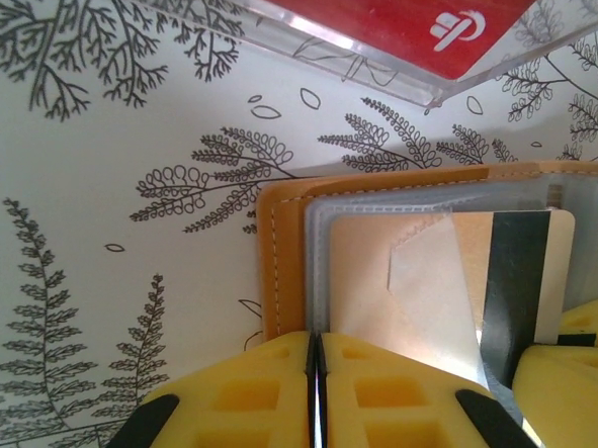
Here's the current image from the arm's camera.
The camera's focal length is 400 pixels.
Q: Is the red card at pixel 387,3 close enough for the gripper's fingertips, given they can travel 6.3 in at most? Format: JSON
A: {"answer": true}
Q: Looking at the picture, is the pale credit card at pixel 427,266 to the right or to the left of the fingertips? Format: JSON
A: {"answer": "right"}
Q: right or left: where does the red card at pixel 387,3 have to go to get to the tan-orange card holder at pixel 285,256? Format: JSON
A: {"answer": "left"}
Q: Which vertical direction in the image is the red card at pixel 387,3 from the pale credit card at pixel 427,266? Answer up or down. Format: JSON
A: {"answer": "up"}
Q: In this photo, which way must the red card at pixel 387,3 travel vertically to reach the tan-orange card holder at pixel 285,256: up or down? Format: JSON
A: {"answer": "down"}
